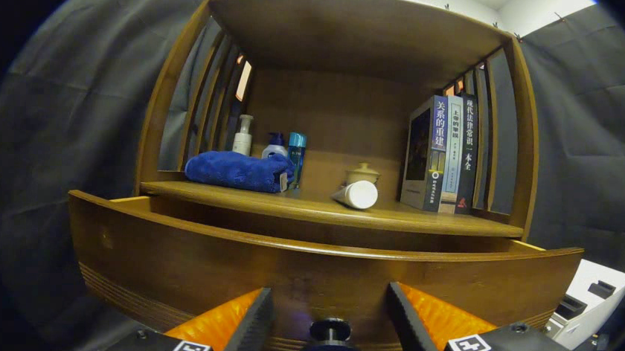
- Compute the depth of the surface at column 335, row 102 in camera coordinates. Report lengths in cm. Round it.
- roughly 63 centimetres
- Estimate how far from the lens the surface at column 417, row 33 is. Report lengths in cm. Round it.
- roughly 37 centimetres
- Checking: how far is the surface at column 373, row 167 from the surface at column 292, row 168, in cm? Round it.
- roughly 22 centimetres
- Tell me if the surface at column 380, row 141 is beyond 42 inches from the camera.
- no
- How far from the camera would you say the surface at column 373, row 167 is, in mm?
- roughly 625 millimetres
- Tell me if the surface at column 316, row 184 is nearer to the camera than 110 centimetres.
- yes
